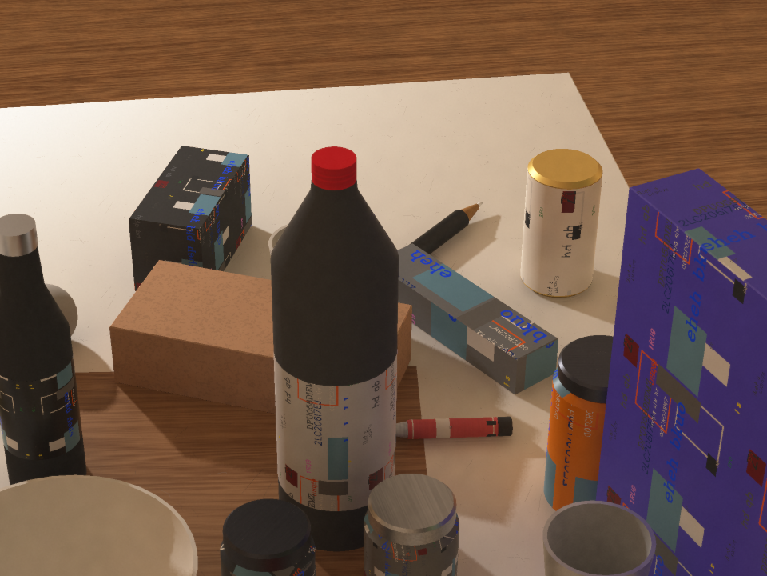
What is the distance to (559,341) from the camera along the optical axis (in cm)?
146.9

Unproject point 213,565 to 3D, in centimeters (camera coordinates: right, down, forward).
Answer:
(-12.5, 20.3, 123.5)

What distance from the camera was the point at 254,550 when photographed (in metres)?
1.064

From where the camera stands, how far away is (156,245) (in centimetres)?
148.9

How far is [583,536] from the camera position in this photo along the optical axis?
45.38 inches

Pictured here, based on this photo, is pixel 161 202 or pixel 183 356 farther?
pixel 161 202

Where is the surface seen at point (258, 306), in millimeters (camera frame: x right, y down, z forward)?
(-105, 16, 1406)

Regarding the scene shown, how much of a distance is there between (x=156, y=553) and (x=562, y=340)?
43.5 centimetres

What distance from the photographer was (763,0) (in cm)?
363.3

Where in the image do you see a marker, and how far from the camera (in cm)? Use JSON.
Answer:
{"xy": [455, 428], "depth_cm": 134.8}

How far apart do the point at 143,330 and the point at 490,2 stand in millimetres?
2369

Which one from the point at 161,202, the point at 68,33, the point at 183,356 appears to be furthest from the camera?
the point at 68,33

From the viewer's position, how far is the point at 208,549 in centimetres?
124.9

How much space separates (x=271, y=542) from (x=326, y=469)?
0.140 m

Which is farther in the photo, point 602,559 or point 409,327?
point 409,327

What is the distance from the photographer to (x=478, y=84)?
1864 millimetres

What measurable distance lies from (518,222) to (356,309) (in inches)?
20.84

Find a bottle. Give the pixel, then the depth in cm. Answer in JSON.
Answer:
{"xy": [335, 354], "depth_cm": 114.5}

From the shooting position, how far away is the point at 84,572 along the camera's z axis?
1222 mm
